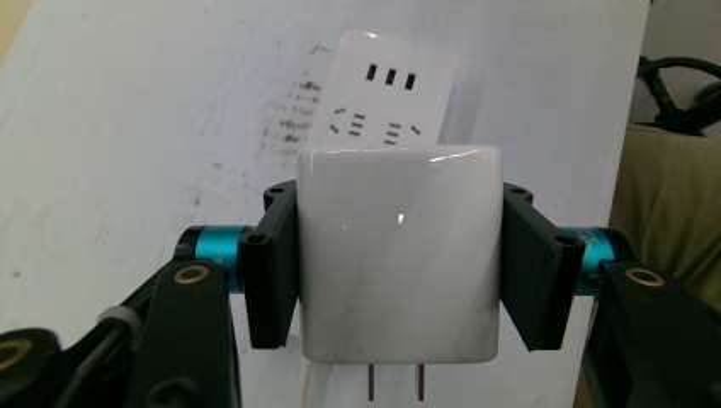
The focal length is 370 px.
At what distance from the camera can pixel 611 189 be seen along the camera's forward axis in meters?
0.265

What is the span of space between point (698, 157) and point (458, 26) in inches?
11.99

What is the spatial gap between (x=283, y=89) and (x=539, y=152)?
0.203 meters

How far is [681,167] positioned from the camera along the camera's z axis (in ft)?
1.258

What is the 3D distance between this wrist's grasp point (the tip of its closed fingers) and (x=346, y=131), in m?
0.152

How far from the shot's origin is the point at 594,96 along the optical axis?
27.8 cm

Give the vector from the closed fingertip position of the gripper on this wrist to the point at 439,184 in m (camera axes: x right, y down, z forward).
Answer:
(0.007, -0.012, -0.035)

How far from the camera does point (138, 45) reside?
0.309 m

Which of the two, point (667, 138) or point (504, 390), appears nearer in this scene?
point (504, 390)

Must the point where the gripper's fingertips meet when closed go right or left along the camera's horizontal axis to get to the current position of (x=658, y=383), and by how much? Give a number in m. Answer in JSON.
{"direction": "right", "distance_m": 0.029}

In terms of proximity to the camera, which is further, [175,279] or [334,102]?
[334,102]

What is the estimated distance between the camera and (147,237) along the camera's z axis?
279mm

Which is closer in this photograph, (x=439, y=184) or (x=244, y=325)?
(x=439, y=184)

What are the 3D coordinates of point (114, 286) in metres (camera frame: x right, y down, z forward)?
(-0.184, 0.062, 0.274)

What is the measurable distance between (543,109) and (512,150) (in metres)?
0.041

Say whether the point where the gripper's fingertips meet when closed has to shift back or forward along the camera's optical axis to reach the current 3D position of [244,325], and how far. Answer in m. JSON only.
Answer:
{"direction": "forward", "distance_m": 0.147}

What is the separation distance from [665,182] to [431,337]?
42.6 centimetres

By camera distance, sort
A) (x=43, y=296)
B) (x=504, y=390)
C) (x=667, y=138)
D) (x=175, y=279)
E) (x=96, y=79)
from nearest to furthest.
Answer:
1. (x=175, y=279)
2. (x=504, y=390)
3. (x=43, y=296)
4. (x=96, y=79)
5. (x=667, y=138)

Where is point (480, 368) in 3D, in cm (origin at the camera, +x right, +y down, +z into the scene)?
(8.1, 11.1, 24.9)

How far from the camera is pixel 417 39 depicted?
294mm

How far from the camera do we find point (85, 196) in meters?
0.288

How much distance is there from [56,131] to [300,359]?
0.269 meters

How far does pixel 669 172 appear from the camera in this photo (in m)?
0.384

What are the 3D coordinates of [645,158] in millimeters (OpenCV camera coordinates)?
(304, -48, 391)

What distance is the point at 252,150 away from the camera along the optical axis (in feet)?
0.938

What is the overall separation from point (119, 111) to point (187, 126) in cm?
6.1

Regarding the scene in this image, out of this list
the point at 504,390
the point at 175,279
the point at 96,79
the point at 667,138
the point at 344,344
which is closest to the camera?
the point at 175,279
